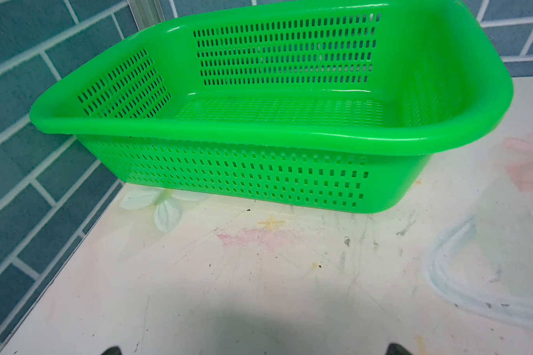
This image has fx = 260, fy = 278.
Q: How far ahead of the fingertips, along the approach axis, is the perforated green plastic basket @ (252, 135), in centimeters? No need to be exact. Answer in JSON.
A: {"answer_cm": 10}
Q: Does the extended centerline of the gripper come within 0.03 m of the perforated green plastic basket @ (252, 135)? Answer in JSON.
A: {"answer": false}
